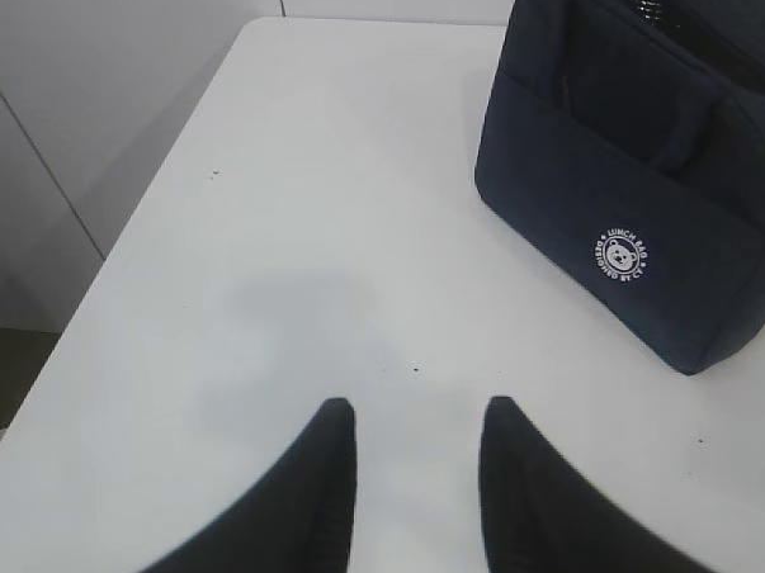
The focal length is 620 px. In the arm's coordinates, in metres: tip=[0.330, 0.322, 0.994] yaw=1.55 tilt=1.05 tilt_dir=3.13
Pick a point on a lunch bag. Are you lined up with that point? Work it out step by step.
Lunch bag: at (634, 159)
Spot straight below the gripper: below the image
Error right in the image ≈ 0.116 m
Error up in the image ≈ 0.209 m
Image right, in the arm's axes = (cos(yaw), sin(yaw)) = (cos(1.55), sin(1.55)) = (0.021, 1.000)
Image up, in the arm's axes = (-sin(yaw), cos(yaw)) = (-1.000, 0.021)
Move = error right · image right + error up · image up = 0.116 · (0.021, 1.000) + 0.209 · (-1.000, 0.021) = (-0.207, 0.120) m
Goal = tip + move = (0.330, 0.322) + (-0.207, 0.120) = (0.123, 0.442) m
Distance to move = √((-0.207)² + 0.120²) = 0.239 m
Lined up (within 0.02 m)? 0.239 ≥ 0.02, so no
